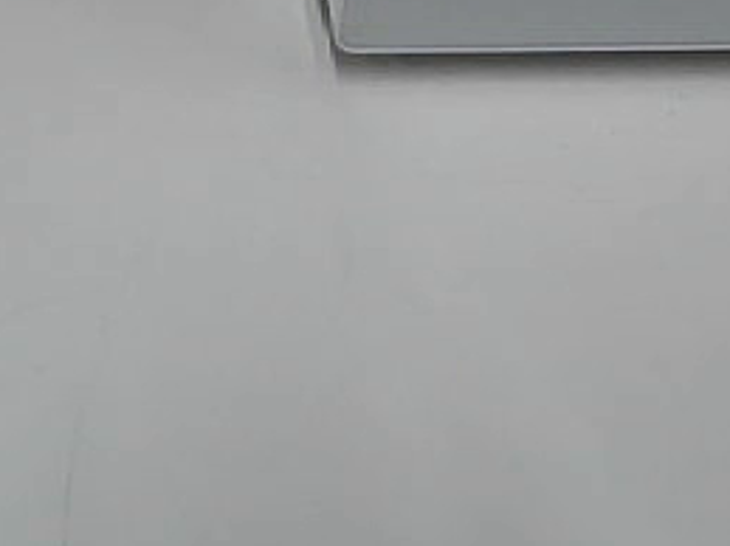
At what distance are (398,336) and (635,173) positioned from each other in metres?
0.119

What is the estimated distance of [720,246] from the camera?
49.5 centimetres

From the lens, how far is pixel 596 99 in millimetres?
539

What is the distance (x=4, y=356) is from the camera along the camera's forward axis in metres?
0.435

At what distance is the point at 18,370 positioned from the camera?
17.00 inches

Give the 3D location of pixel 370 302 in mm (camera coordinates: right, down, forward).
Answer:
(2, 10, 464)

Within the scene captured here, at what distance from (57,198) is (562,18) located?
19.8 cm

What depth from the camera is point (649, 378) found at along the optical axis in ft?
1.487

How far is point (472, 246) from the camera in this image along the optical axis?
1.591 ft

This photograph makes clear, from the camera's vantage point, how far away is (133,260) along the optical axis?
466 mm

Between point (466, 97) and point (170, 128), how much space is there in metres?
0.113

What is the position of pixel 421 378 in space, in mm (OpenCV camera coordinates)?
(18, 34, 445)

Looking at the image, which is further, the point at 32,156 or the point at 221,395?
the point at 32,156

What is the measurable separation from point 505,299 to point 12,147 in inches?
7.28

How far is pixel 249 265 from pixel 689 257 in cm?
15.1

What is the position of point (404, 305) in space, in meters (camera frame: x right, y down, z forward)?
(0.013, 0.011, 0.464)

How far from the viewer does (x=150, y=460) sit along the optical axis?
415mm

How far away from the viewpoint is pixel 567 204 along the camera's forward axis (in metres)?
0.502

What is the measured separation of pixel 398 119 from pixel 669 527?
18.5 centimetres
